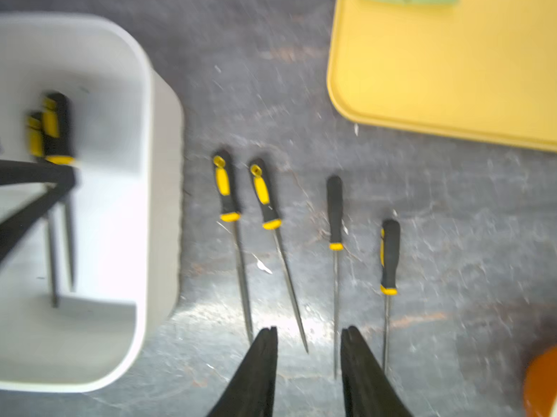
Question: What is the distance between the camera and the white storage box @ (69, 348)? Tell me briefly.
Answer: 0.197 m or so.

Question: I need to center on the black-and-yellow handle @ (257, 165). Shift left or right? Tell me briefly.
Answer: Left.

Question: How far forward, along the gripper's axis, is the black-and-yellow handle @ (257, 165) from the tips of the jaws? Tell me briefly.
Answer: The black-and-yellow handle @ (257, 165): 0.141 m.

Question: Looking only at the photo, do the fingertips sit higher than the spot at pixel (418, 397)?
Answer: Yes.

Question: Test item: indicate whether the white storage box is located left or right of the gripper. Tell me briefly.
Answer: Left for the white storage box.

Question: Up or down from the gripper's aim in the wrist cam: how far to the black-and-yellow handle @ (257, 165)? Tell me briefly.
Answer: 0.020 m up.

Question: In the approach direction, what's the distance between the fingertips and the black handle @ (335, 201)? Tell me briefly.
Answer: Approx. 0.127 m.

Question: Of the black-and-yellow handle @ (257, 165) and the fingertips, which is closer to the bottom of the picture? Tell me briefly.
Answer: The fingertips are closer to the bottom edge than the black-and-yellow handle @ (257, 165).

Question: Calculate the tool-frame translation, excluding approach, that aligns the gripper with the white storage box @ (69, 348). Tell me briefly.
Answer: Move 0.198 m left and 0.101 m down.

